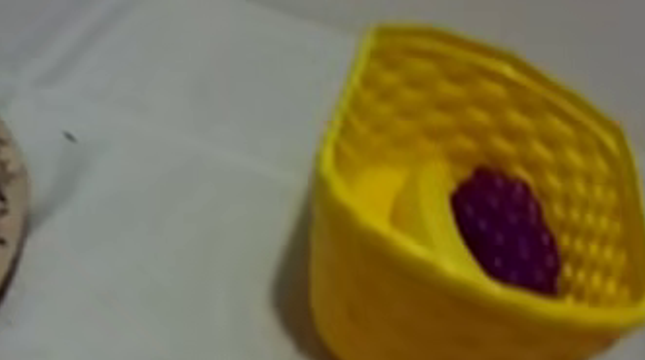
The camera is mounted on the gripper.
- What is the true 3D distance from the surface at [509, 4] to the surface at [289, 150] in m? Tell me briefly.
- Straight-line distance, the surface at [509, 4] to the surface at [289, 150]: 0.256 m.
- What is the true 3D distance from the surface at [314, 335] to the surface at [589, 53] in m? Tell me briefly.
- Straight-line distance, the surface at [314, 335] to the surface at [589, 53]: 0.395 m.
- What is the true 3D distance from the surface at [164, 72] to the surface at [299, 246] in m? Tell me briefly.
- Straight-line distance, the surface at [164, 72] to the surface at [299, 246]: 0.185 m.
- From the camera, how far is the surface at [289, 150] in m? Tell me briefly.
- Measured from the camera, the surface at [289, 150] is 0.514 m away.
